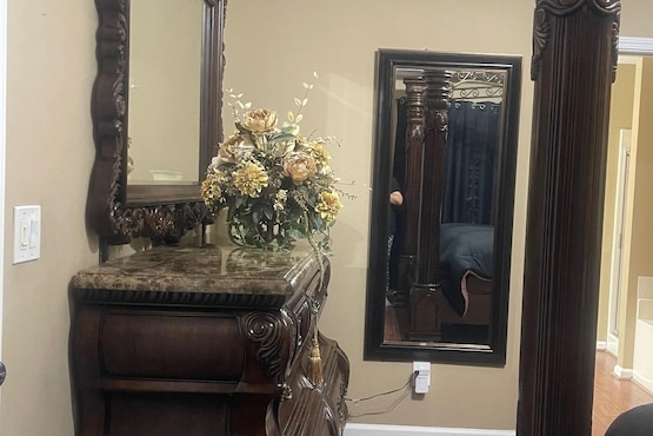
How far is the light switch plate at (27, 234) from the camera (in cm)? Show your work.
Edge pixels: (27, 205), (27, 263)
Physical size ≈ 12.6 cm
Size in pixels = 263 − 205 = 58 px
Focal length ≈ 670 px
Distance from the camera = focal length × physical size ÷ size in pixels = 670 × 12.6 ÷ 58 = 145.6 cm
